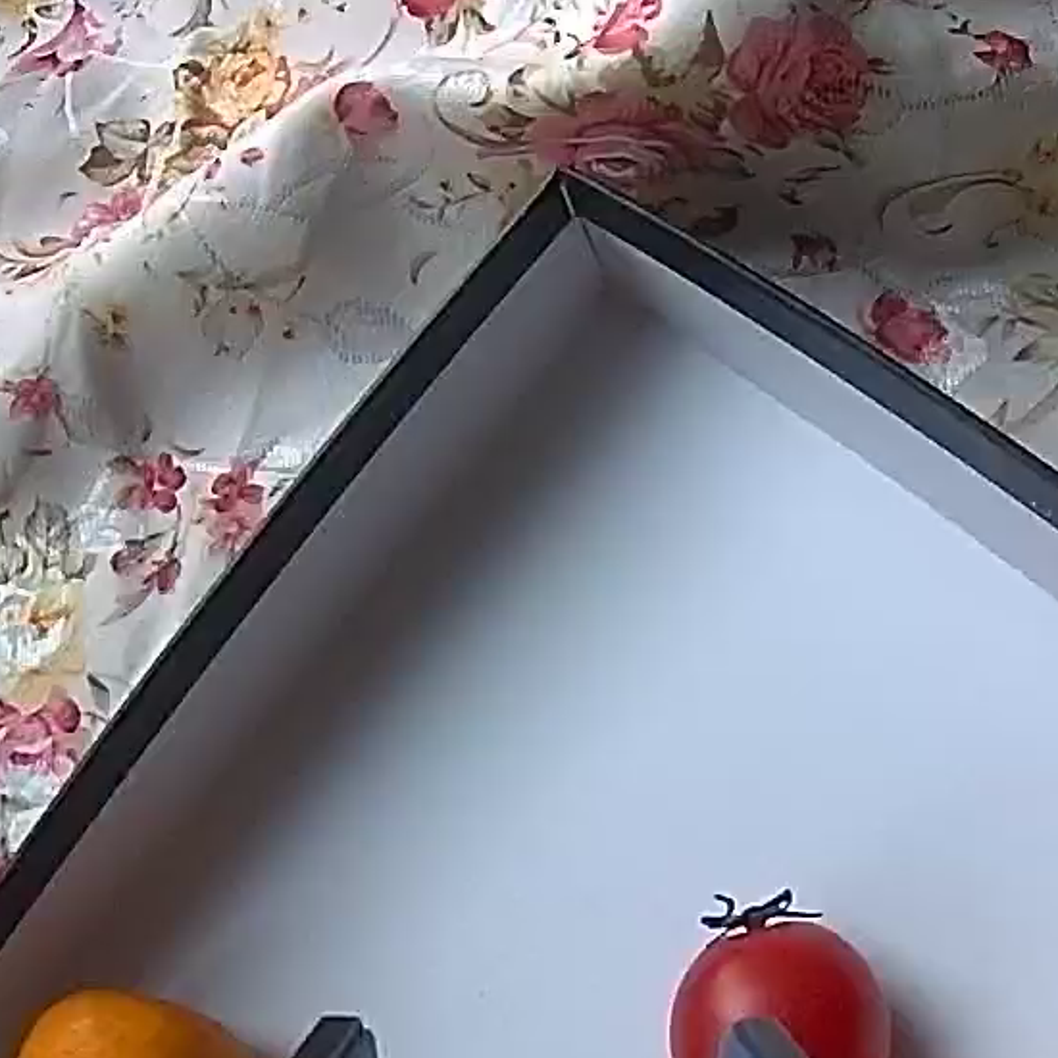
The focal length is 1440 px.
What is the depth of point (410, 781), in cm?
24.9
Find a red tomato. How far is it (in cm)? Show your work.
Pixel: (776, 964)
Edge pixels: (671, 1010), (883, 999)
Apparent size = sqrt((883 - 671)**2 + (1010 - 999)**2) = 212 px
Real size ~ 3.2 cm
Depth = focal length * real size / apparent size = 1440 * 3.2 / 212 = 21.7 cm
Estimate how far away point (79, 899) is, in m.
0.239
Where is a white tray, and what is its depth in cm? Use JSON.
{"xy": [647, 608], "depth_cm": 24.5}
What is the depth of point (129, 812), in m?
0.237
